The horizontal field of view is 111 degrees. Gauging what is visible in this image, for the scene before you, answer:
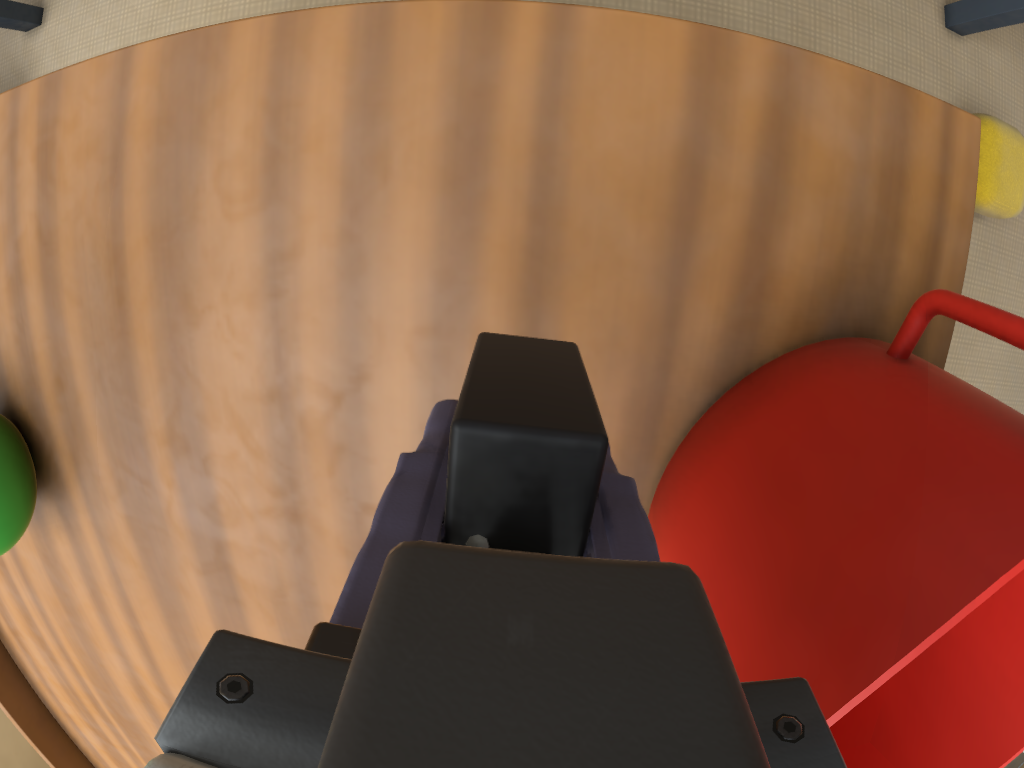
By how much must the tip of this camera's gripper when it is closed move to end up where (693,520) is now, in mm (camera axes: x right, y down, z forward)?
(76, 43, 44)

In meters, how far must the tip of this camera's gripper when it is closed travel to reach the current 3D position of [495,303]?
0.09

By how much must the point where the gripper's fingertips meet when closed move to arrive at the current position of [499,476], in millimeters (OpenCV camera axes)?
(-4, 3, -68)

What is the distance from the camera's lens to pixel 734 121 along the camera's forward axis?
8.02 inches

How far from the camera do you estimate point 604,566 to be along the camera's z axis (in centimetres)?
4.8

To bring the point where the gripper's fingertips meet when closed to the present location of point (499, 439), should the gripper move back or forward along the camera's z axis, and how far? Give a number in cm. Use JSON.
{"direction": "back", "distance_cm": 7.1}

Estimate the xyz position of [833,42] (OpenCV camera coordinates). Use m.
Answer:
(0.644, -0.684, 0.768)

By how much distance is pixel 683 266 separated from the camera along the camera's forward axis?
22.8 centimetres

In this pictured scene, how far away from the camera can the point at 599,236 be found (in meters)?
0.23

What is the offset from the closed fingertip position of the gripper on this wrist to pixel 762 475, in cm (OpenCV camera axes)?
(9.4, 2.0, 1.6)

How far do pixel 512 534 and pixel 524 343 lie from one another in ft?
0.20

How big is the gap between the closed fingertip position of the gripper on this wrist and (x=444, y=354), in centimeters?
8.9

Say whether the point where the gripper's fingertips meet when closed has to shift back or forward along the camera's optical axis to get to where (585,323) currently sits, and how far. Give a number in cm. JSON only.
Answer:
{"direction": "forward", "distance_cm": 7.1}

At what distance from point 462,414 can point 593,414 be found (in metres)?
0.03

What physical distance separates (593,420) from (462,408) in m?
0.03

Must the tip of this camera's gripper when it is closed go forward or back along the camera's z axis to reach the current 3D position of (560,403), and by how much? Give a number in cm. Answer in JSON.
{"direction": "back", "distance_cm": 5.8}

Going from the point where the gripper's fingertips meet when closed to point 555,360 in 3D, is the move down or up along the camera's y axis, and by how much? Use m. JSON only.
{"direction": "up", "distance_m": 0.021}

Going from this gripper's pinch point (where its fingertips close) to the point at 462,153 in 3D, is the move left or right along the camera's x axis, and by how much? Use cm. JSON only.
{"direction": "left", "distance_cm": 2.3}

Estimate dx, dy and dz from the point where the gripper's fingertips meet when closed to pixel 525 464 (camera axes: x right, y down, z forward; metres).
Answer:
(0.001, 0.000, -0.069)

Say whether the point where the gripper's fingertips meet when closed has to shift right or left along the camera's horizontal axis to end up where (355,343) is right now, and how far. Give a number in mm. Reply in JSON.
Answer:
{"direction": "left", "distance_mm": 76}
